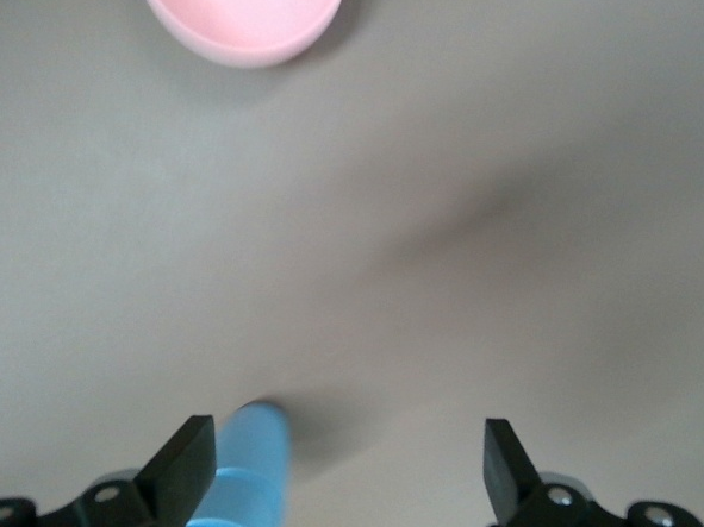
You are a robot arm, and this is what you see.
**Question:** right of the claw: the pink bowl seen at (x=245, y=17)?
**Answer:** No

**Question:** Still short of the pink bowl after the jaws advance 4.8 inches straight ahead?
**Answer:** Yes

**Question:** Find the gripper-frame vertical offset from the pointing axis to the pink bowl.
**Answer:** Up: 8.5 inches

